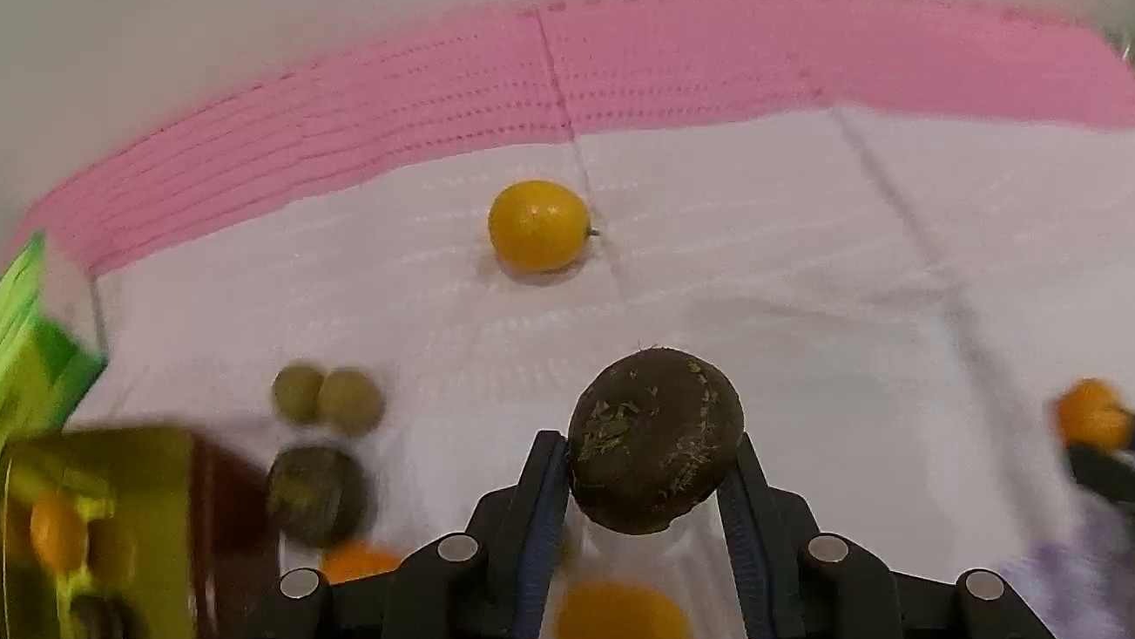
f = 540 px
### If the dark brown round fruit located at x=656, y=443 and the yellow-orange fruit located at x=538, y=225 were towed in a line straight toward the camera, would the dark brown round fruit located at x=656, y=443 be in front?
yes

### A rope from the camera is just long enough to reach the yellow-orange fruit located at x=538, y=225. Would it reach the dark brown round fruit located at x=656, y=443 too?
yes

